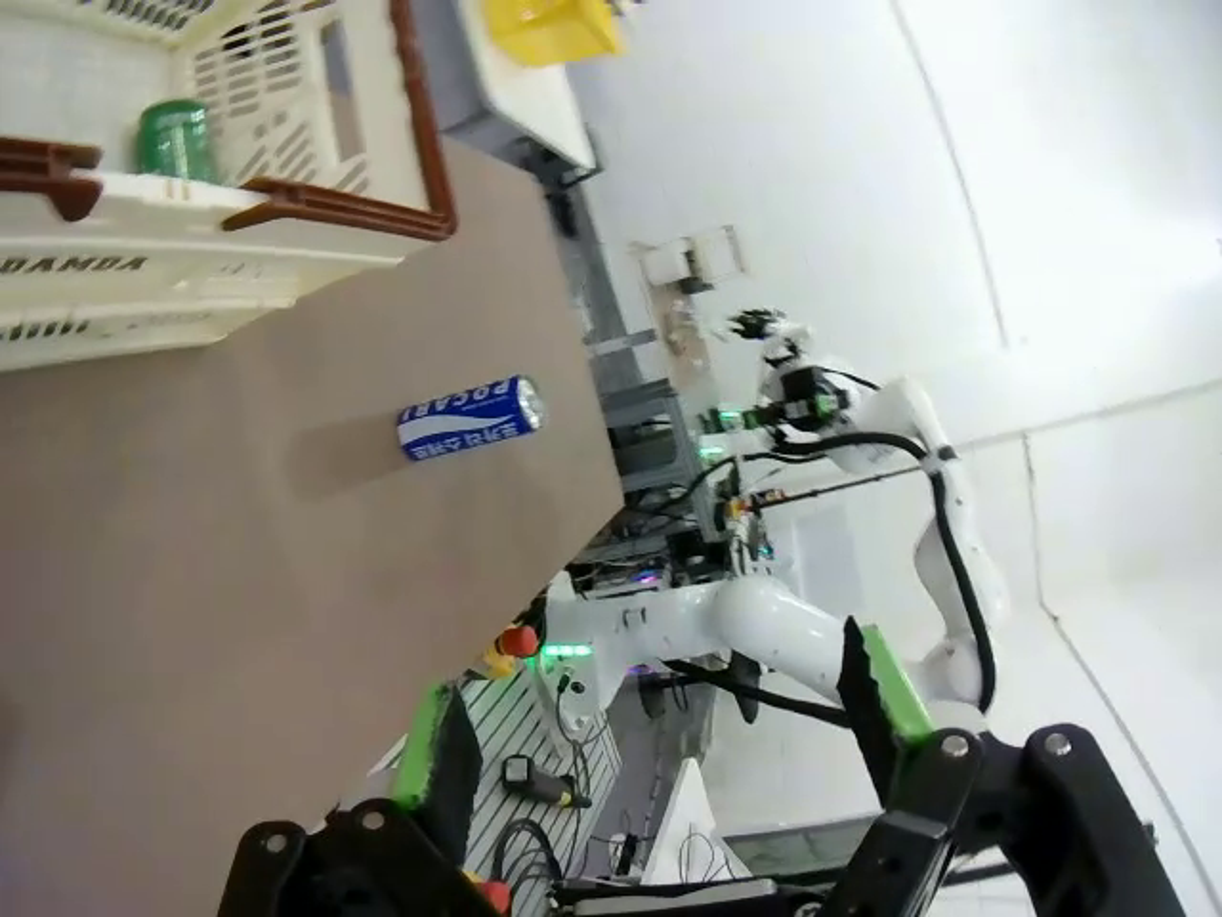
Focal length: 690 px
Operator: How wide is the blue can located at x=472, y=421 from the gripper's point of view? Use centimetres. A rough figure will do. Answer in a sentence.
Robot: The span of the blue can located at x=472, y=421 from edge to edge is 5 cm.
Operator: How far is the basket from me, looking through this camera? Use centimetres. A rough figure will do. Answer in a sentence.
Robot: In camera coordinates, the basket has a depth of 22 cm.
